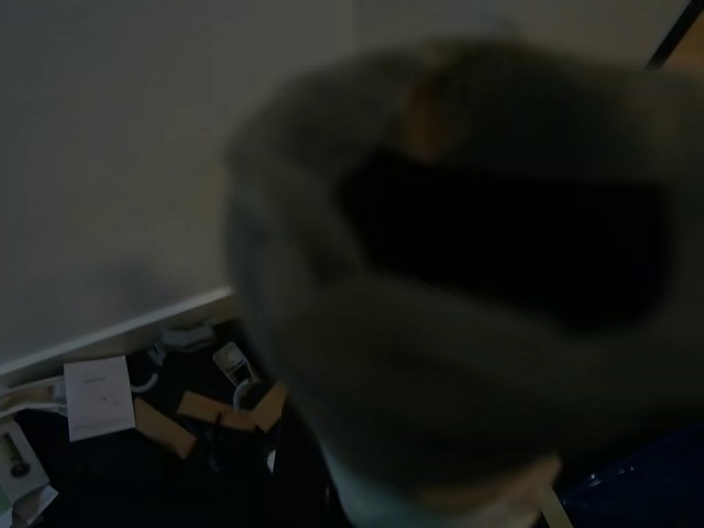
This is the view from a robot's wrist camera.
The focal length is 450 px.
Prompt: Find the depth of point (89, 495).
Response: Roughly 0.647 meters

Prompt: Length of the straight line joining point (391, 433) and point (89, 495)?
Response: Roughly 0.765 meters

Prompt: Measure how far point (416, 487) and point (347, 446) are from each other.
Response: Roughly 0.015 meters

Prompt: How far away from the viewer does point (416, 487) sit?
Response: Roughly 0.082 meters

Prompt: Which has the larger depth value, point (35, 356) or point (26, 198)?
Response: Point (35, 356)

